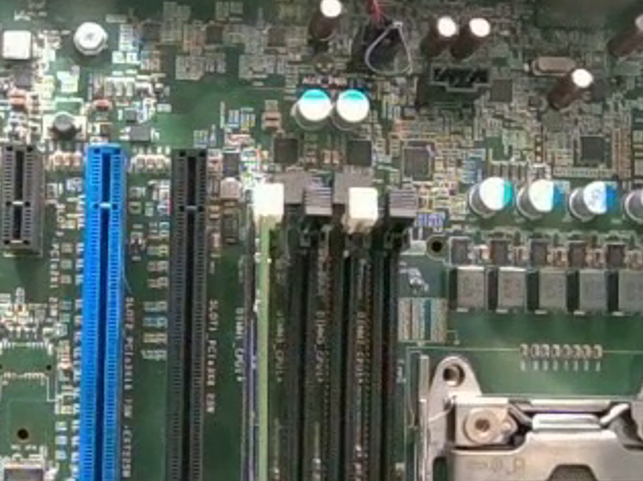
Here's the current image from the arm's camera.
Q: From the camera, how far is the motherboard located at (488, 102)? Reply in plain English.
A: 219 millimeters, roughly.
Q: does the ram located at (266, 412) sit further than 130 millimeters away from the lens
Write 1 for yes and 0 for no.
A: 1
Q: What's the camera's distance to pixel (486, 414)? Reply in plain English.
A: Roughly 202 millimeters.
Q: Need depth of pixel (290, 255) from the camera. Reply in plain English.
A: Estimated at 199 millimeters.
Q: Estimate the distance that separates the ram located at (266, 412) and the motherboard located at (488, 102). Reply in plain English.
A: Roughly 98 millimeters.
